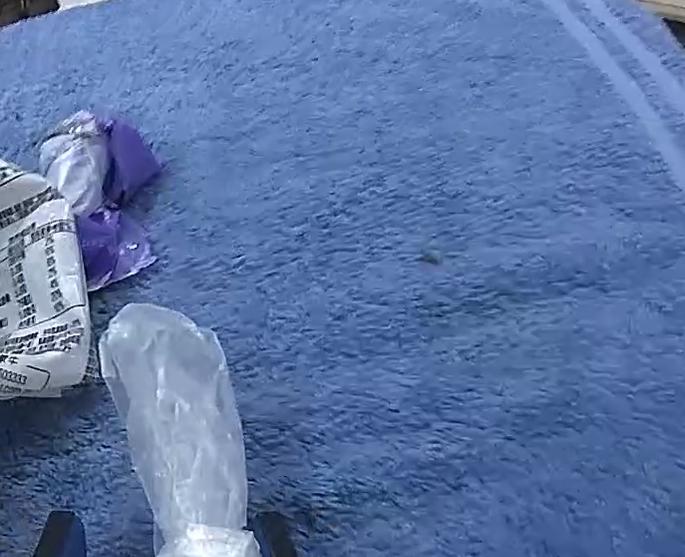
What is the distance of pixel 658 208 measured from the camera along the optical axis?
0.189 m

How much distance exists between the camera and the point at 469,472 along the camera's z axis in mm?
132

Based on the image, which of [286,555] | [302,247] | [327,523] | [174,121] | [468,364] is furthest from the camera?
[174,121]

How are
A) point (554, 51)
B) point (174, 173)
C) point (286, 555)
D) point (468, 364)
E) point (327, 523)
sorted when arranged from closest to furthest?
point (286, 555) → point (327, 523) → point (468, 364) → point (174, 173) → point (554, 51)

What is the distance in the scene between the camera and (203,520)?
0.330 ft

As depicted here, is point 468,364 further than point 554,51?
No

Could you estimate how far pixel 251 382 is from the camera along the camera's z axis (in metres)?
0.149

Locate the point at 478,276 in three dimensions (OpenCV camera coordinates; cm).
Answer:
(3.8, -0.1, 16.9)

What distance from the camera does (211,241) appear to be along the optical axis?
18.3 centimetres

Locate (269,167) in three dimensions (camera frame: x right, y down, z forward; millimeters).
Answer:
(-23, -38, 206)

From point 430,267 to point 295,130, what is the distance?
0.261 ft

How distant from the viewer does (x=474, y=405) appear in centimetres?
14.3

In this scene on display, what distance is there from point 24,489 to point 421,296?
0.115 m

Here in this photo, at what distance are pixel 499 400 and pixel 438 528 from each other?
35mm

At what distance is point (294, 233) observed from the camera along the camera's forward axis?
7.23 inches

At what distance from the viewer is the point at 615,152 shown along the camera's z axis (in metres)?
0.208

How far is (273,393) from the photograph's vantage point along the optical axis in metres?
0.147

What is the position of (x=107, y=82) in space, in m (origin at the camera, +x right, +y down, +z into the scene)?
(-0.102, -0.094, 0.259)

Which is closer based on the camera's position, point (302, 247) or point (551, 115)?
point (302, 247)

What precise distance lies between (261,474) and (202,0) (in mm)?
272

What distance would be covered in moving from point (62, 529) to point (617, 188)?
19.2cm

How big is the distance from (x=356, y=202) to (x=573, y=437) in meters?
0.095

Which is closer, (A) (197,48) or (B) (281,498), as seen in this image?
(B) (281,498)
